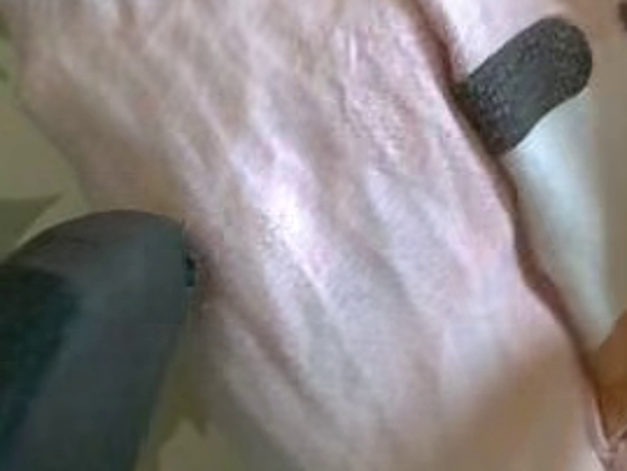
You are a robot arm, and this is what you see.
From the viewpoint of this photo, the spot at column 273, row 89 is 10.2 centimeters away.
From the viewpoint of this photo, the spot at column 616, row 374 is 11.1 centimeters away.
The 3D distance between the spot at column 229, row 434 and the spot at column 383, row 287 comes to 2.6 centimeters.
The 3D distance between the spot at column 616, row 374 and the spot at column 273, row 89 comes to 5.4 centimeters.
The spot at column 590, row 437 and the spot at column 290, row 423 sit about 3.7 centimeters from each other.
